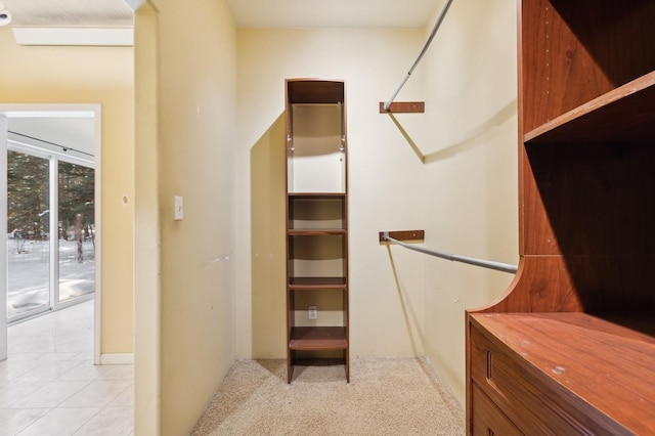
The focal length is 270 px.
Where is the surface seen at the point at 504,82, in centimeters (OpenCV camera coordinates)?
(79, -61, 122)

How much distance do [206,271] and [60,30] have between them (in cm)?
234

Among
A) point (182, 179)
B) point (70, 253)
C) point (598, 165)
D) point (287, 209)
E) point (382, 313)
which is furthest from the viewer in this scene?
point (70, 253)

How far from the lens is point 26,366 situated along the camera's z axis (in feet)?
7.22

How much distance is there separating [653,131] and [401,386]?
72.3 inches

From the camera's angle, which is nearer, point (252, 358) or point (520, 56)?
point (520, 56)

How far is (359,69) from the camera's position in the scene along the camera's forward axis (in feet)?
7.28

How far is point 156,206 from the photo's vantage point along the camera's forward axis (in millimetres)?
1155

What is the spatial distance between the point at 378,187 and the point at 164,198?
1537 millimetres

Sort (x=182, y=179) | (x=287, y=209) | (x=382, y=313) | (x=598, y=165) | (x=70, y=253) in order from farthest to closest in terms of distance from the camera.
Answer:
(x=70, y=253), (x=382, y=313), (x=287, y=209), (x=182, y=179), (x=598, y=165)

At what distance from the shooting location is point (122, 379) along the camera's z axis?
2074 mm

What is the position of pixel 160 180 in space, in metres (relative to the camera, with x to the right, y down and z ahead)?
(-0.72, -0.16, 1.18)

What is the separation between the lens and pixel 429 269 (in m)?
2.08

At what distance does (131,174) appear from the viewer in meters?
2.38

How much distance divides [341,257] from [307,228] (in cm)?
36

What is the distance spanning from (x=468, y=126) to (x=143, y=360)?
196 centimetres

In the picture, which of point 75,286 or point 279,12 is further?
point 75,286

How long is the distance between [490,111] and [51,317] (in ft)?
16.4

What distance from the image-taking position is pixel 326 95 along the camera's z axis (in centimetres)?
206

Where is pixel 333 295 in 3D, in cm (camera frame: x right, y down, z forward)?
(5, 62, 221)

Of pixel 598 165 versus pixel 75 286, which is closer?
pixel 598 165

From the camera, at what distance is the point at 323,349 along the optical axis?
78.7 inches

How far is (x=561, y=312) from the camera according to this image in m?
0.65
